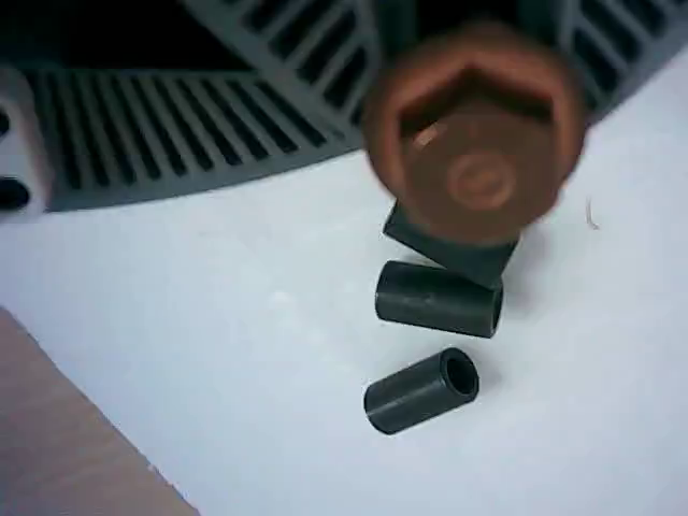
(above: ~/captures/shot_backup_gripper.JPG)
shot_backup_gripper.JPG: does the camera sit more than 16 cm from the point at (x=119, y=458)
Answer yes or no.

Yes.

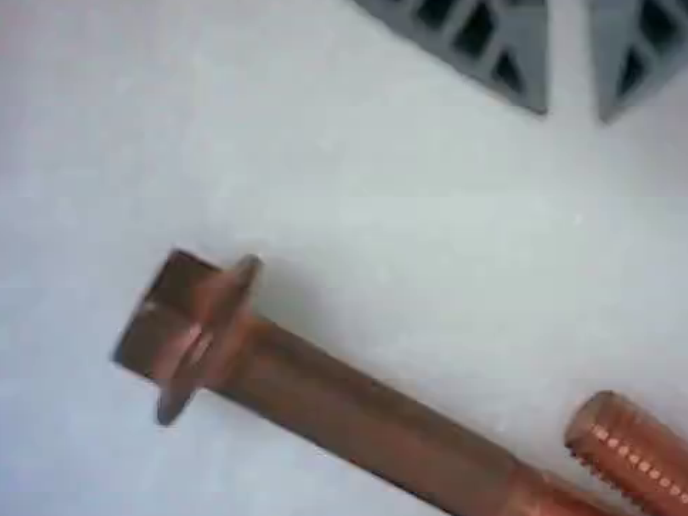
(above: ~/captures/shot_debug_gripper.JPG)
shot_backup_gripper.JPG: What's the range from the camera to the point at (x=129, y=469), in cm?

20 cm.

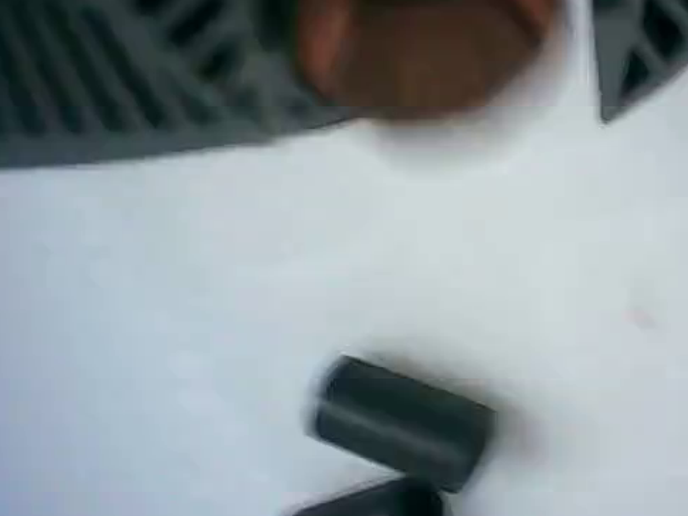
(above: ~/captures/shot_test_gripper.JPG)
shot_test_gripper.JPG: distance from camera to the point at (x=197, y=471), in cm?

20 cm.

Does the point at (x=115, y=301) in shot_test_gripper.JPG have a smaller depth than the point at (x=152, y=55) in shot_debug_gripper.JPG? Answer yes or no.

No.

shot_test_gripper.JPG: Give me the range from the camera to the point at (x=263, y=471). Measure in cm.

21 cm.

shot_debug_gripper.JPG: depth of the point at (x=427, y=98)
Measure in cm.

17 cm.

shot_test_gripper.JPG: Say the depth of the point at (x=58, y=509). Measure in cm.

18 cm.

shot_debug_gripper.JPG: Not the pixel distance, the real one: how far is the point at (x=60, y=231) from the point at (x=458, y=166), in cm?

11 cm.

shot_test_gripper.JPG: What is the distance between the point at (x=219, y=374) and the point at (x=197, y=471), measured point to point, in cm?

3 cm.

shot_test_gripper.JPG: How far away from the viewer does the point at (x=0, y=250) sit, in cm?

20 cm.

